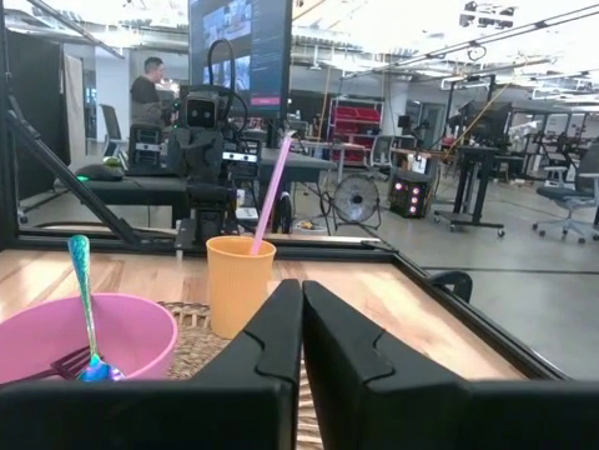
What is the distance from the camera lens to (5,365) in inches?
11.87

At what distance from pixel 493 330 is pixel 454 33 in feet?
19.684

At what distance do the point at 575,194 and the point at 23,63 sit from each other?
264.85 inches

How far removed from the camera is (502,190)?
6640 millimetres

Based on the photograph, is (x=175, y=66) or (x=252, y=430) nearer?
(x=252, y=430)

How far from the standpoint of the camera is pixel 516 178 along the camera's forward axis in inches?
254.46

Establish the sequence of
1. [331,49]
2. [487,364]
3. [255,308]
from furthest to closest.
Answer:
[331,49] > [487,364] > [255,308]

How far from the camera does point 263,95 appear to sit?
107.1 cm

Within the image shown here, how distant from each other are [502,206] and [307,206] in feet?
11.467

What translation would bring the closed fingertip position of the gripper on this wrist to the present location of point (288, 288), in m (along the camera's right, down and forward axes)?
(-0.004, -0.004, -0.010)

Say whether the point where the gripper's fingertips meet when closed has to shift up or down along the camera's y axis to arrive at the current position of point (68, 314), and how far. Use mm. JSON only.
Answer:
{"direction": "down", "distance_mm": 66}

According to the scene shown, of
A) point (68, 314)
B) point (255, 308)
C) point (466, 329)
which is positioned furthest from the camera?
point (466, 329)

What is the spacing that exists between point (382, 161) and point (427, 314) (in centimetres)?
525.0

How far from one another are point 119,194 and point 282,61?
0.540 metres

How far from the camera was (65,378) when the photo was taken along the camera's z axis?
1.059 ft

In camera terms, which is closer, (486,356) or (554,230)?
(486,356)

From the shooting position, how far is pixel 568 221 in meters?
5.711

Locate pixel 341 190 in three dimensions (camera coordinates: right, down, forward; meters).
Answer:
(0.499, -0.422, 5.051)

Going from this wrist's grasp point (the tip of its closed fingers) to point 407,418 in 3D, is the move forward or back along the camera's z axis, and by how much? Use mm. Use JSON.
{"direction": "back", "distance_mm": 63}

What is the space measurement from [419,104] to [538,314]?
3.464 metres

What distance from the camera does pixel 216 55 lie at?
1.265 m

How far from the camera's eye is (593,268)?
426.2cm

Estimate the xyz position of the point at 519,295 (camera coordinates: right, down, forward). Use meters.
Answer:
(1.730, 0.559, 3.333)

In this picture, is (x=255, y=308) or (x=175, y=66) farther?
(x=175, y=66)

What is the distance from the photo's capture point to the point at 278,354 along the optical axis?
6.5 centimetres

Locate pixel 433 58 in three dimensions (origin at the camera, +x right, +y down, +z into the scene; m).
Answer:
(1.804, -2.265, 5.650)

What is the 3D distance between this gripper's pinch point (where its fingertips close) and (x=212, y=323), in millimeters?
399
